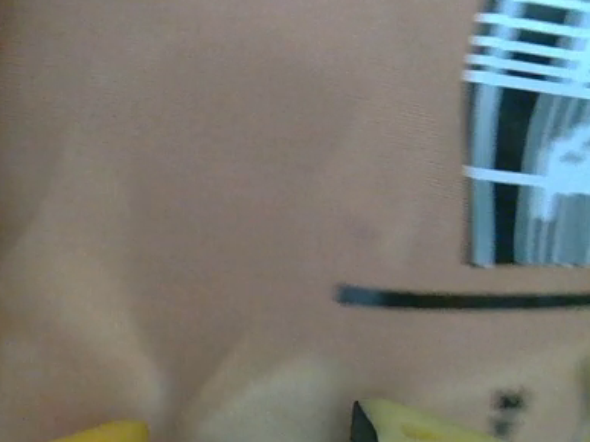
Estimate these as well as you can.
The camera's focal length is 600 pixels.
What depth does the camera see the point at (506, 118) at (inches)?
Approximately 4.3 inches.
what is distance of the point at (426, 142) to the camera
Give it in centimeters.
Approximately 10.7 centimeters.
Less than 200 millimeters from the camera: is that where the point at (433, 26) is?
Yes.
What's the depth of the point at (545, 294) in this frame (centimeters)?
Approximately 12.0 centimeters.
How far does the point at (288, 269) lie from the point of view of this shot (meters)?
Approximately 0.104 meters.
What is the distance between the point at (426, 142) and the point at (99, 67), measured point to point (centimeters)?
Approximately 5.6 centimeters.
